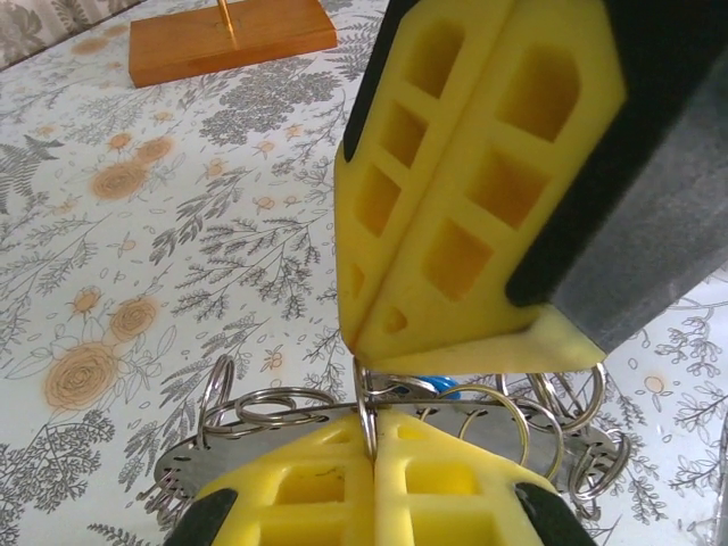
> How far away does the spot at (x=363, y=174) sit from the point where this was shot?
It's 0.077 metres away.
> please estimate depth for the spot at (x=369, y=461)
Close to 0.071 metres.
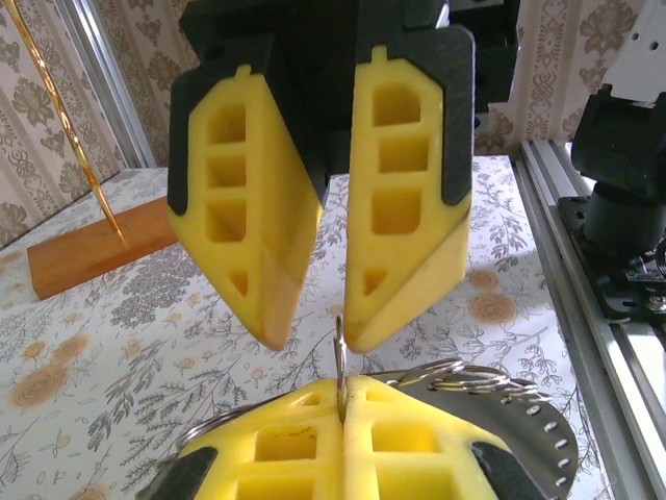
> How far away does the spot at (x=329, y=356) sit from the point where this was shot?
It's 0.335 metres away.
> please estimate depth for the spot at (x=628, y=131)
Close to 0.310 metres.
